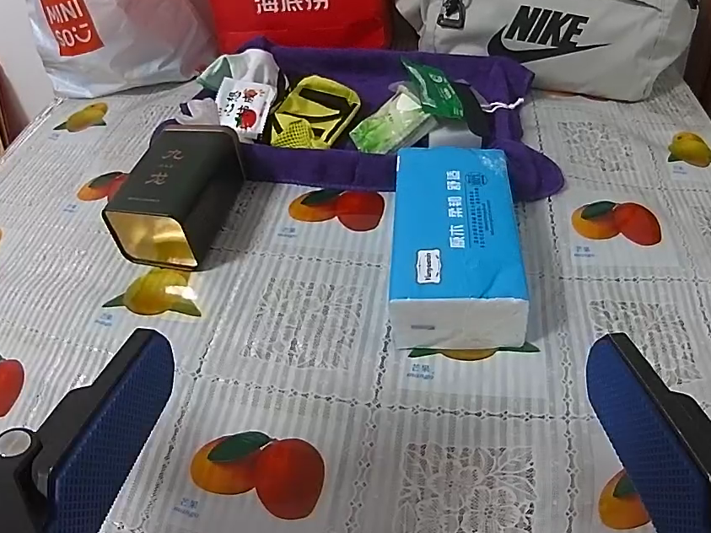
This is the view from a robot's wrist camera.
- The blue tissue pack at [456, 269] wider than 5 centimeters?
- Yes
- compared to the blue tissue pack at [456, 269], is the purple cloth at [368, 71] closer to or farther from the camera?
- Farther
- Considering only the image's vertical axis, to reach the purple cloth at [368, 71], which way does the blue tissue pack at [456, 269] need to move?
- Up
